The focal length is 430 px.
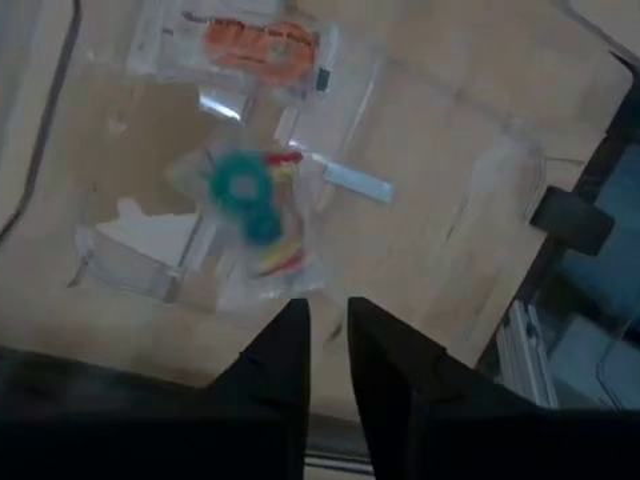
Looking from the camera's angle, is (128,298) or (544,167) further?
(544,167)

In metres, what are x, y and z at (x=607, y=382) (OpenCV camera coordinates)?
(0.213, 0.106, 0.337)

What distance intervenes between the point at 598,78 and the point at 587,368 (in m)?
0.200

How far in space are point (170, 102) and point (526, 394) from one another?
24.5cm

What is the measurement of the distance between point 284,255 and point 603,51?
0.209 m

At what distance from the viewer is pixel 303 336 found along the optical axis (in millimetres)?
83

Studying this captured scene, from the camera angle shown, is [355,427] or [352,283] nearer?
[352,283]

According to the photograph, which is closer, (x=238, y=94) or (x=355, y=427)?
(x=238, y=94)

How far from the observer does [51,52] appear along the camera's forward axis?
160 mm

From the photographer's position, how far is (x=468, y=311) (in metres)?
0.271

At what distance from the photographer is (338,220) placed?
223mm

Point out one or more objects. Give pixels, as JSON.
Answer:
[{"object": "clear-wrapped teal-and-yellow candy", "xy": [251, 212]}]

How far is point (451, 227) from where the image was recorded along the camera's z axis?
24.9cm

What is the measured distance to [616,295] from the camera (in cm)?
31.0

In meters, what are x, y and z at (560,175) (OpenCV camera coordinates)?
(0.141, -0.038, 0.265)

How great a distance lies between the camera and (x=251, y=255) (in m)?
0.210

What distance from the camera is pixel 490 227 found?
0.847 ft

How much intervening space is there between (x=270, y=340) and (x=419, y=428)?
30 millimetres
